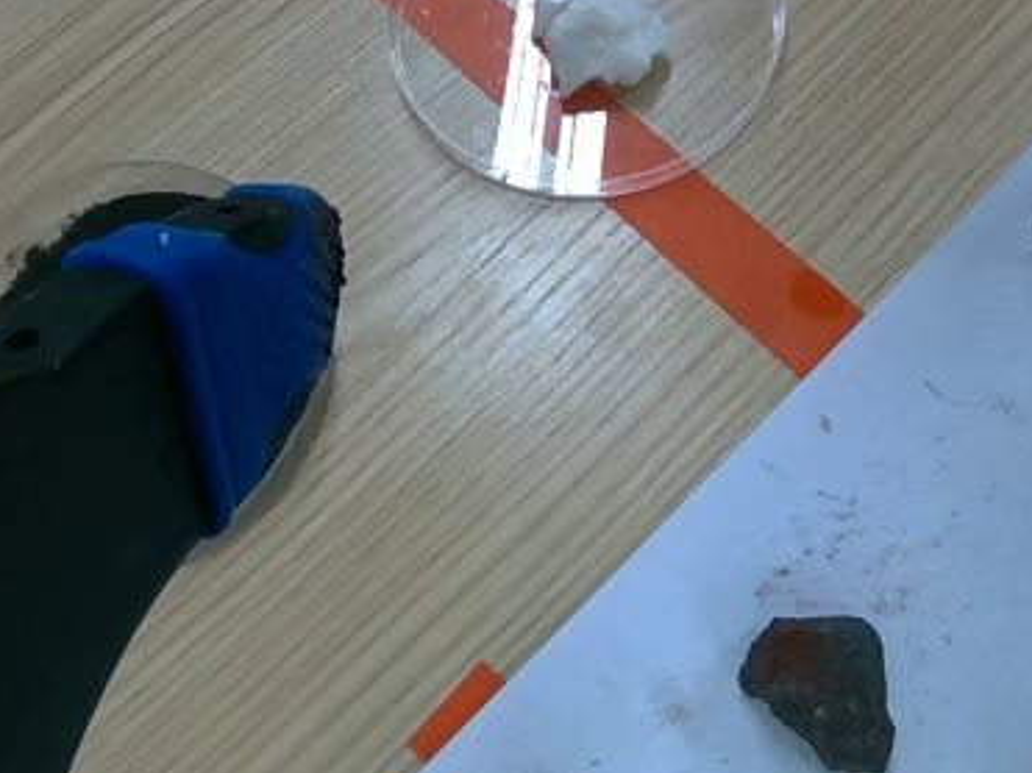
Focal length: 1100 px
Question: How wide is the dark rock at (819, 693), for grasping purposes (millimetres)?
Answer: 23 millimetres

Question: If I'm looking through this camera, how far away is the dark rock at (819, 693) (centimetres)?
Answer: 18.3 centimetres

